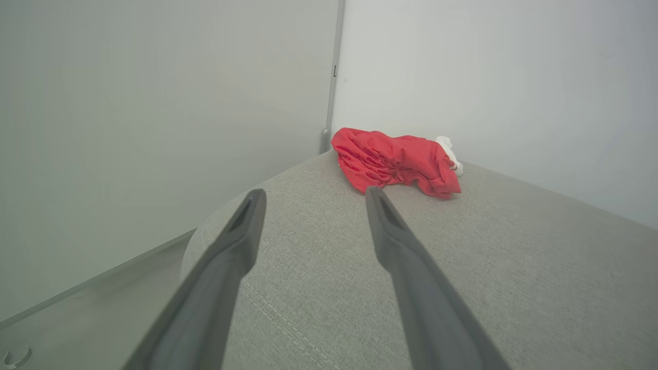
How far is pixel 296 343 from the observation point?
211 millimetres

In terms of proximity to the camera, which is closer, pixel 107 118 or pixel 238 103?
pixel 107 118

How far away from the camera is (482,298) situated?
0.761ft

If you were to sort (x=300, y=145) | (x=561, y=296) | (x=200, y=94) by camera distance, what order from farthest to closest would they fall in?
(x=300, y=145), (x=200, y=94), (x=561, y=296)

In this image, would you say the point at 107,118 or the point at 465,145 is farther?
the point at 465,145

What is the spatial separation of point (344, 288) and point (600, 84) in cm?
69.5

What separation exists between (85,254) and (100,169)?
0.178 meters

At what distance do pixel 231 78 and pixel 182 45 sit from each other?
0.409 ft

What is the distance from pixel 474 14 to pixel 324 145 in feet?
2.020

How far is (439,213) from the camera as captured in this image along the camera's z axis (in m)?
0.330

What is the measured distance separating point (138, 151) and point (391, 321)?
0.533 metres

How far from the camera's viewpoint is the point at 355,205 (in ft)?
1.119

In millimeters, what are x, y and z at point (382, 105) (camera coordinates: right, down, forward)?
(190, -241, 831)

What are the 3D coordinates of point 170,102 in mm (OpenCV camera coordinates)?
(-311, -151, 497)

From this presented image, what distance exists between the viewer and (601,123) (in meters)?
0.516

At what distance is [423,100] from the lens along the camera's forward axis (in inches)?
29.32

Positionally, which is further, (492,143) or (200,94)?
(492,143)

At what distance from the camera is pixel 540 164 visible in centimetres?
61.6

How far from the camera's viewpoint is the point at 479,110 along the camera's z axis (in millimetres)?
661

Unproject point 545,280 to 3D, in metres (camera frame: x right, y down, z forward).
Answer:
(0.226, 0.106, 0.245)

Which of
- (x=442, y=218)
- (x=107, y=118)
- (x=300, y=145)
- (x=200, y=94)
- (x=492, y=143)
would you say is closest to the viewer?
(x=442, y=218)

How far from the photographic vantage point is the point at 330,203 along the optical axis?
0.346 metres

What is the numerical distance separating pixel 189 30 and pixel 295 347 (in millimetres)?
557
